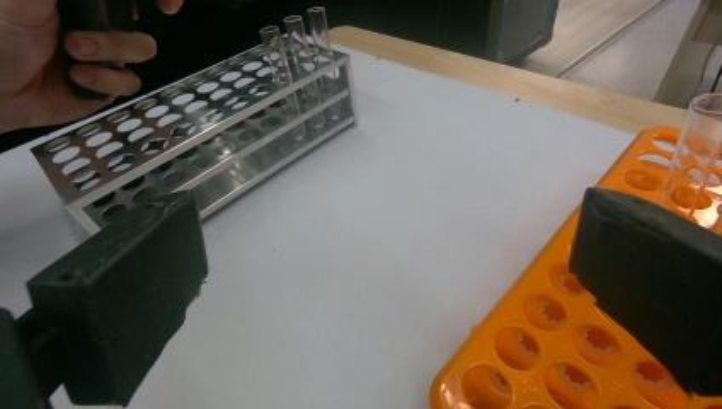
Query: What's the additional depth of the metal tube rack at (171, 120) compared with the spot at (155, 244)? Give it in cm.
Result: 21.6 cm
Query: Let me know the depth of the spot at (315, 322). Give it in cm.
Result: 22.8 cm
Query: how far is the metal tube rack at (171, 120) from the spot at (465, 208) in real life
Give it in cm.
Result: 23.6 cm
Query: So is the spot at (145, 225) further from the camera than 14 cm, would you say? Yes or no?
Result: No
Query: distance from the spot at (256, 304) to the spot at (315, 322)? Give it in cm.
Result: 4.4 cm
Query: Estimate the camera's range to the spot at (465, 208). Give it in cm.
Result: 28.0 cm
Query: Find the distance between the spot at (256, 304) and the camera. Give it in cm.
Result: 24.3 cm
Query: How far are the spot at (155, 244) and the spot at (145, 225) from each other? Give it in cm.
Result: 0.4 cm
